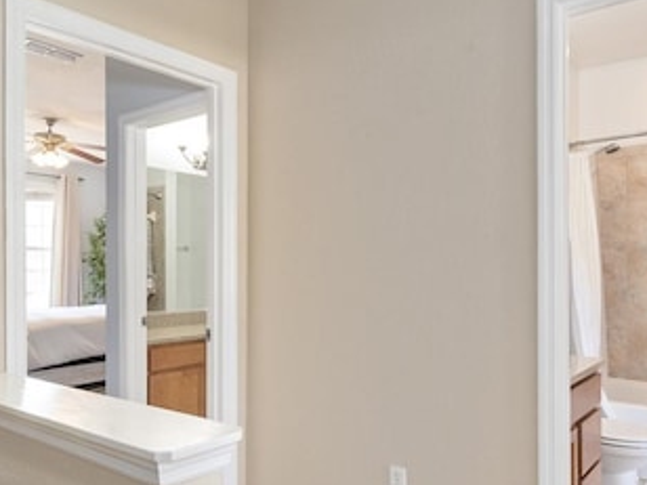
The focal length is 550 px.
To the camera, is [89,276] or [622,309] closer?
[622,309]

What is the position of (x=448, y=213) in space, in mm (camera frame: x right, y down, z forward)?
(448, -97, 1893)

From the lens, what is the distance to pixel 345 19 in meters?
2.27

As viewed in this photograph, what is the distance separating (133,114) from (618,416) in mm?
3358

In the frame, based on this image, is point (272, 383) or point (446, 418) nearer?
point (446, 418)

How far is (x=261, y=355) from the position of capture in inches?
98.8

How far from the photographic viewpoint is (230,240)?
2522 mm

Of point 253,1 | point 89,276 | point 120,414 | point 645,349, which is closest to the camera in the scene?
point 120,414

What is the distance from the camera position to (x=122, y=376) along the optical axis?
10.6 ft

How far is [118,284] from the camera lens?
3.30 meters

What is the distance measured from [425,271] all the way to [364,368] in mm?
468

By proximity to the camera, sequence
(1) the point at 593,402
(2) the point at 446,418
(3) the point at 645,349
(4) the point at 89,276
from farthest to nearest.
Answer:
(4) the point at 89,276 → (3) the point at 645,349 → (1) the point at 593,402 → (2) the point at 446,418

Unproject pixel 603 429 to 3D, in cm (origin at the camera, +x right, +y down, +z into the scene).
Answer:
(147, 98, 262)

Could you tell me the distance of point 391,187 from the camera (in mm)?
2062

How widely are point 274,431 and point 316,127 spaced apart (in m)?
1.33

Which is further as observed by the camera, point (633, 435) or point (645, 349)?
point (645, 349)

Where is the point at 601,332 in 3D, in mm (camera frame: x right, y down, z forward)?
(1986, 645, 3622)

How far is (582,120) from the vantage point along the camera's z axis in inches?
145

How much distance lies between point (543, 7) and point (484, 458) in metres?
1.46

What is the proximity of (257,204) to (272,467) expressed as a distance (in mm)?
1178

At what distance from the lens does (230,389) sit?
2472 millimetres

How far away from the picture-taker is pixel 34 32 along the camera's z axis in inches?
80.6

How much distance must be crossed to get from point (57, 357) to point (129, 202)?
1923 mm
